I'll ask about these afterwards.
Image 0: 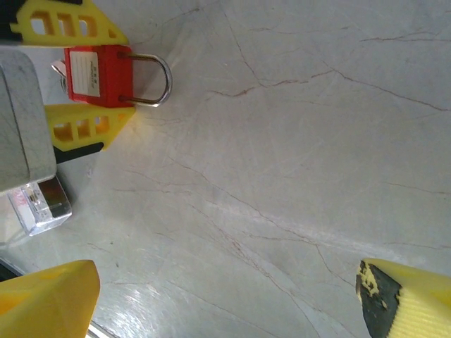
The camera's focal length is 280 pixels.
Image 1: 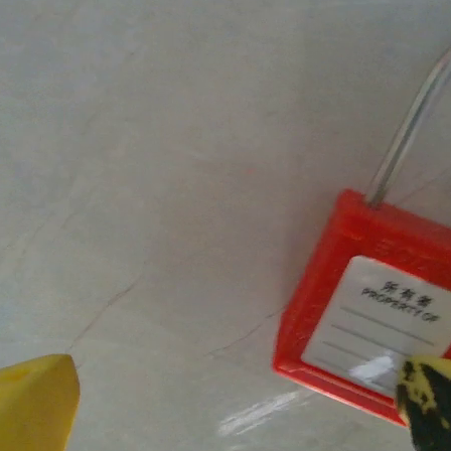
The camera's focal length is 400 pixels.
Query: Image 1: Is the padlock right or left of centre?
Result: right
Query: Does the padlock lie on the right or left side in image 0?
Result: left
